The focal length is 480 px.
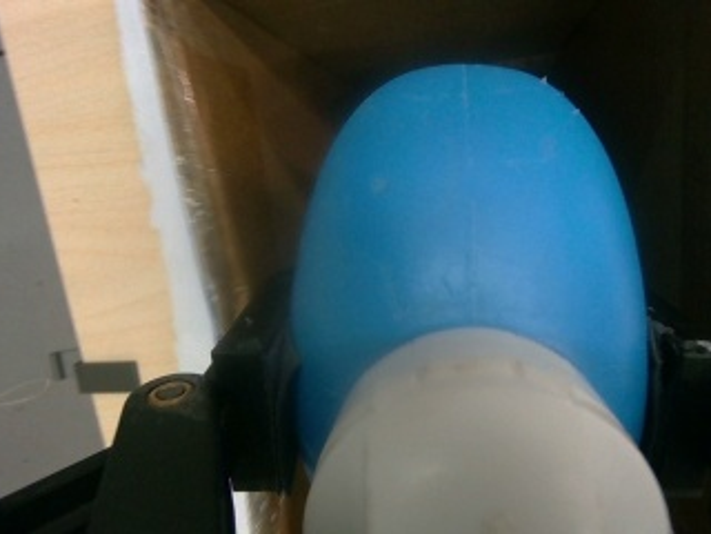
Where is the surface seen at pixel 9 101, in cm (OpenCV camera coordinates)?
(-72.3, -34.8, 108.1)

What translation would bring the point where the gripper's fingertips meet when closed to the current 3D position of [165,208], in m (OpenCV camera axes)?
(-0.129, -0.042, 0.177)

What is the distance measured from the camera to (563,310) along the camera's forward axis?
74mm

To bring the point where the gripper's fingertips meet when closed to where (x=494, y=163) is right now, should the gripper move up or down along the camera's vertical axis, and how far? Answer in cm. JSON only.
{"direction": "up", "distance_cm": 2.5}

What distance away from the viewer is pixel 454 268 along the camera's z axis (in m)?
0.07

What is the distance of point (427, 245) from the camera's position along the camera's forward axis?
0.08 m

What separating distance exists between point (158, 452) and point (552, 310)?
0.194 feet

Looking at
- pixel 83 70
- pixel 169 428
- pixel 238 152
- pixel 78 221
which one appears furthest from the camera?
pixel 78 221

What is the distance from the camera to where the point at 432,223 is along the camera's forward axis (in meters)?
0.08

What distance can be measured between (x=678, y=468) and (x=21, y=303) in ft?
4.47

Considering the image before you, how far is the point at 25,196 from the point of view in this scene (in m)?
1.12

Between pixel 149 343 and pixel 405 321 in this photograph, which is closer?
pixel 405 321

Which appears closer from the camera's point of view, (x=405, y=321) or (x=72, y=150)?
(x=405, y=321)

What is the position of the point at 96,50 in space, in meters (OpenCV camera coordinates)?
(-0.145, -0.122, 0.284)

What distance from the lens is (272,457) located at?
7.9 cm

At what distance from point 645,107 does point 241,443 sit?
0.12 meters

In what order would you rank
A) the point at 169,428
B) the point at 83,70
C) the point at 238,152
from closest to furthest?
the point at 169,428 → the point at 238,152 → the point at 83,70

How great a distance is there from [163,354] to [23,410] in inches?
45.74

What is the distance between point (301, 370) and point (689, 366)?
64 mm

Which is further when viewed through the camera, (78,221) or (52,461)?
(52,461)

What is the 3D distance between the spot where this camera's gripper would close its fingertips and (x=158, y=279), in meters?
0.24

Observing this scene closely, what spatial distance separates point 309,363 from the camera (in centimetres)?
8.4

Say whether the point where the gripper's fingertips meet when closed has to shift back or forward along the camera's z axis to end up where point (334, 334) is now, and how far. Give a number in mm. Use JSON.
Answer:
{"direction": "back", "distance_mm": 31}

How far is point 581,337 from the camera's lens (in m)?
0.07

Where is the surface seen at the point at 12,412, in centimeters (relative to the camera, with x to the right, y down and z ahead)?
(-82.0, 35.0, 123.3)

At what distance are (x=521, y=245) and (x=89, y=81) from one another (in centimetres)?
29.7

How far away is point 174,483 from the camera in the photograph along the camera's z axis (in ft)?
0.19
